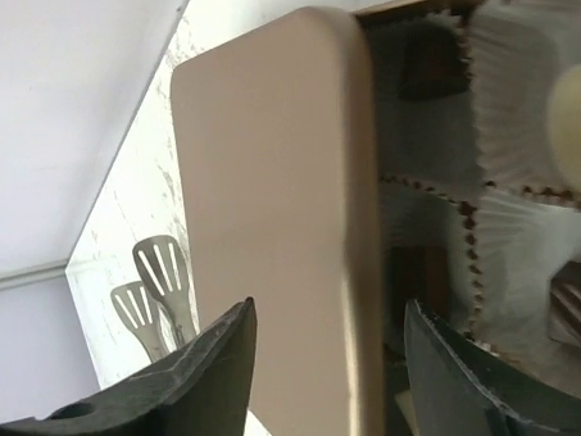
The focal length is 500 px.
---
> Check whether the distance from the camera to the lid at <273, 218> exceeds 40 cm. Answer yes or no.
no
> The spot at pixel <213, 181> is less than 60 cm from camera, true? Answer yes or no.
yes
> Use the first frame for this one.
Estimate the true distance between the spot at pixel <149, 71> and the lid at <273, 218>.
approximately 33.1 cm
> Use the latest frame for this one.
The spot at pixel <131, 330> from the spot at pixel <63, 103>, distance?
approximately 24.2 cm
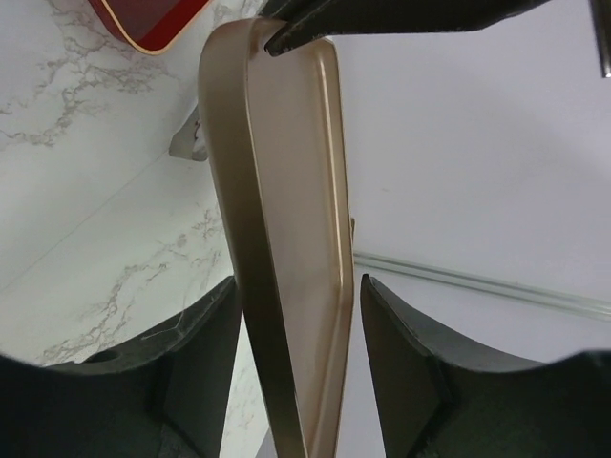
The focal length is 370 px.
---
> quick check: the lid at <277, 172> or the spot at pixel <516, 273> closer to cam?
the lid at <277, 172>
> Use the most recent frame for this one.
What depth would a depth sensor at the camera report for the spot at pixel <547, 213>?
approximately 67.0 cm
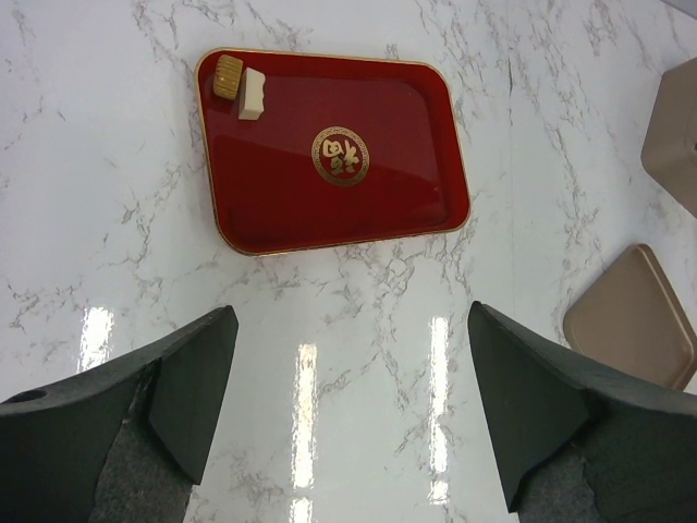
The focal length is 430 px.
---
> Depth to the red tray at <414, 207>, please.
approximately 40.9 cm
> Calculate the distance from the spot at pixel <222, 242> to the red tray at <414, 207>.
approximately 18.1 cm
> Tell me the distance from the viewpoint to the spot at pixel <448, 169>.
approximately 42.5 cm
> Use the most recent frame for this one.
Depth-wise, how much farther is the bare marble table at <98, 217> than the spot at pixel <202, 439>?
approximately 18.6 cm
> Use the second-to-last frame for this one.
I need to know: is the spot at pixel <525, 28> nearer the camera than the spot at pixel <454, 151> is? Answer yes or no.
yes
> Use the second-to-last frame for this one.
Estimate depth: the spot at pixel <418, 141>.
approximately 67.3 cm
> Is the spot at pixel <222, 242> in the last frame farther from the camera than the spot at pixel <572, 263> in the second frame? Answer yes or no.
no
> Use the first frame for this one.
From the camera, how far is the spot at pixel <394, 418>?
approximately 20.6 cm
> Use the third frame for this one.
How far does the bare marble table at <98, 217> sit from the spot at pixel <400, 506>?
approximately 33.8 cm
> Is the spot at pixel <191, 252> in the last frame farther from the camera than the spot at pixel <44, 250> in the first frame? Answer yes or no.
no
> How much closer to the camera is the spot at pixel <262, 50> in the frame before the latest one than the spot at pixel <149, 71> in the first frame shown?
34.2 cm
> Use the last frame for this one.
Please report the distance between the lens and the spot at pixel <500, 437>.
approximately 11.8 cm
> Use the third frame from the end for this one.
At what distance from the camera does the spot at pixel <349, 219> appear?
approximately 15.1 cm
